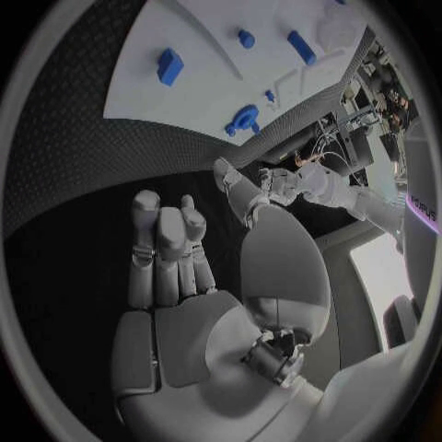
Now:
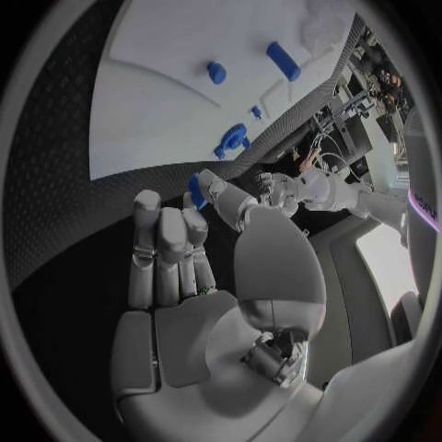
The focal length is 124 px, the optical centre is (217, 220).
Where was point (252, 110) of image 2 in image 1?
[266, 93]
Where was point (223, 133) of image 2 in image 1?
[237, 109]
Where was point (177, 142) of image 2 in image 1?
[195, 104]
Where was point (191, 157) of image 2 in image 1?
[204, 127]
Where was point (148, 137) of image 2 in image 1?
[171, 88]
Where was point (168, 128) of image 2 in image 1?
[190, 85]
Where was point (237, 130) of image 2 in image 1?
[249, 110]
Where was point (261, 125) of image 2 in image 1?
[271, 113]
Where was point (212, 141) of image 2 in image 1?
[225, 115]
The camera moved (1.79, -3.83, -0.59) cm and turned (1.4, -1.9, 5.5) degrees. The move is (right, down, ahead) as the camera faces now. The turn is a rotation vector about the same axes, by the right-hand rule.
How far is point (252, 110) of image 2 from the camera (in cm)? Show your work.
Match in image 1: (266, 93)
Lens distortion: too large to triangulate
Estimated depth ≈ 18.9 cm
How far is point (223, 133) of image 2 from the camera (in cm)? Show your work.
Match in image 1: (237, 109)
Lens distortion: too large to triangulate
Estimated depth ≈ 21.5 cm
